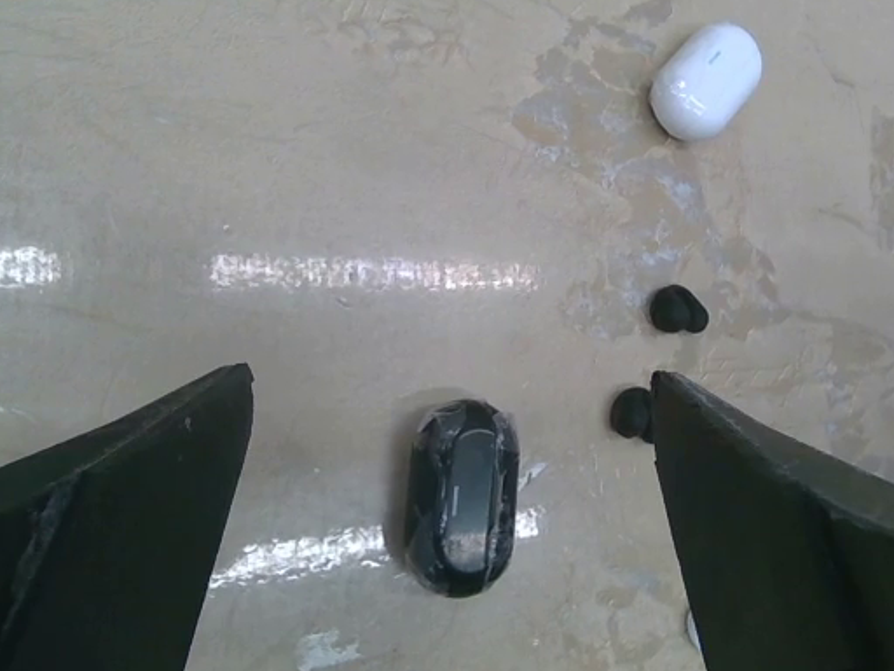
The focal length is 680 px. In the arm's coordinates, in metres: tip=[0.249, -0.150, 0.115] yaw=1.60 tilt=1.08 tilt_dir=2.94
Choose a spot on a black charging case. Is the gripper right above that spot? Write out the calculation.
Black charging case: at (463, 495)
Spot straight below the gripper: (342, 391)
Offset right in the picture: about 0.037 m
Offset up in the picture: about -0.034 m
Picture right, in the arm's axes = (cos(yaw), sin(yaw)) = (cos(1.60), sin(1.60)) = (-0.029, 1.000)
Picture up, in the arm's axes = (-sin(yaw), cos(yaw)) = (-1.000, -0.029)
Move = offset right * picture right + offset up * picture up = 0.037 * (-0.029, 1.000) + (-0.034) * (-1.000, -0.029) = (0.033, 0.038) m
Goal = tip + move = (0.249, -0.150) + (0.033, 0.038) = (0.282, -0.112) m
Distance to move = sqrt(0.033^2 + 0.038^2) = 0.050 m
Lined up (within 0.02 m)? 0.050 >= 0.02, so no
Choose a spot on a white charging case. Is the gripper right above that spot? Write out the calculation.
White charging case: at (708, 79)
Spot straight below the gripper: (342, 391)
Offset right in the picture: about 0.151 m
Offset up in the picture: about 0.138 m
Picture right, in the arm's axes = (cos(yaw), sin(yaw)) = (cos(1.60), sin(1.60)) = (-0.029, 1.000)
Picture up, in the arm's axes = (-sin(yaw), cos(yaw)) = (-1.000, -0.029)
Move = offset right * picture right + offset up * picture up = 0.151 * (-0.029, 1.000) + 0.138 * (-1.000, -0.029) = (-0.142, 0.147) m
Goal = tip + move = (0.249, -0.150) + (-0.142, 0.147) = (0.107, -0.003) m
Distance to move = sqrt((-0.142)^2 + 0.147^2) = 0.204 m
Lined up (within 0.02 m)? 0.204 >= 0.02, so no
